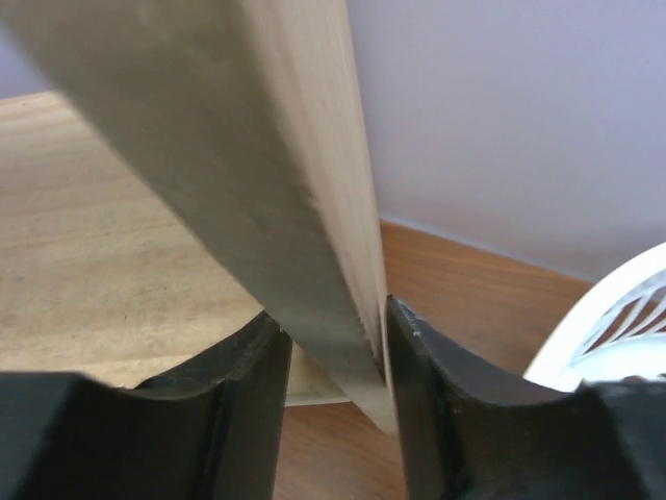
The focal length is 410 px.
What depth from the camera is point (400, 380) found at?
108 mm

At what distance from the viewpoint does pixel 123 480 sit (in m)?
0.041

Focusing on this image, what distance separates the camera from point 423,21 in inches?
10.03

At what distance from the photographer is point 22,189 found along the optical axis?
0.732ft

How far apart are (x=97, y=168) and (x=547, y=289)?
0.358 metres

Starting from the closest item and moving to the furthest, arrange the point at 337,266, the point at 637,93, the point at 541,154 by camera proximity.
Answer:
1. the point at 337,266
2. the point at 637,93
3. the point at 541,154

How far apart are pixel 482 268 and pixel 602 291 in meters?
0.171

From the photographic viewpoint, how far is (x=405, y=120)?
12.74 inches

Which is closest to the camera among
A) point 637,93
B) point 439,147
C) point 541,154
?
point 637,93

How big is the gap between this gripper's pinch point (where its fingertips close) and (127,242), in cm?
11.2

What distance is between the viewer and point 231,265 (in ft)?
0.229

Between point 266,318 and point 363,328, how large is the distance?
0.114ft

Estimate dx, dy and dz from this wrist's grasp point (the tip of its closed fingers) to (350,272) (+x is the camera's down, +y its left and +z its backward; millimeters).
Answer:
(-15, -3, 70)

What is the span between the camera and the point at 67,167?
225 millimetres

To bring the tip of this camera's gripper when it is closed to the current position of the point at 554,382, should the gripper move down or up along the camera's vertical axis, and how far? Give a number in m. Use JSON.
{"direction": "down", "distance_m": 0.042}

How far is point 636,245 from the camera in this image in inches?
12.10

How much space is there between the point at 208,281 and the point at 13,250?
0.112 metres

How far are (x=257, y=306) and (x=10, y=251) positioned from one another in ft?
0.454

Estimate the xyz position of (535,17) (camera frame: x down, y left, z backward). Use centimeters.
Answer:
(-13.2, -10.7, -22.4)

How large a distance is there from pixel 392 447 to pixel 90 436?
1.079ft

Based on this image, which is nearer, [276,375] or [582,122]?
[276,375]

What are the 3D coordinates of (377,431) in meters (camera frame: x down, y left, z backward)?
(0.144, -0.029, -0.335)

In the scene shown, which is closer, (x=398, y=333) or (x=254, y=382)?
(x=254, y=382)

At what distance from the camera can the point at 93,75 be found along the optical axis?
0.039m

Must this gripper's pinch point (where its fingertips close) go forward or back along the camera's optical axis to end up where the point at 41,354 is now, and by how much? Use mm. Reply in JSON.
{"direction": "forward", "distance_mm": 22}

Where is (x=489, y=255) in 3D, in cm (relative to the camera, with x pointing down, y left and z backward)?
(-0.1, -14.1, -38.8)

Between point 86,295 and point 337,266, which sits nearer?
point 337,266
